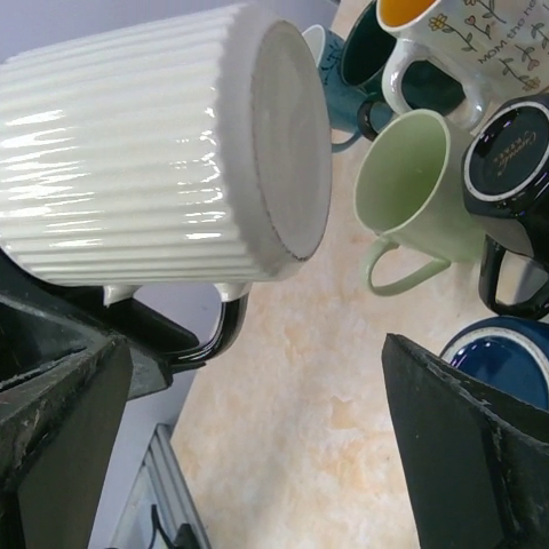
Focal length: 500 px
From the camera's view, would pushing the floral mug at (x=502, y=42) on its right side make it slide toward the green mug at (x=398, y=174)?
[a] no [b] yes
[b]
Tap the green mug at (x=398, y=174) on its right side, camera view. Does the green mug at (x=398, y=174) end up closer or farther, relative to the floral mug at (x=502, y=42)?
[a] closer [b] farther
[b]
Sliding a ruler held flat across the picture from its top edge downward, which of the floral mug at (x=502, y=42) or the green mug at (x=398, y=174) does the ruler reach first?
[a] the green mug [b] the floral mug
[b]
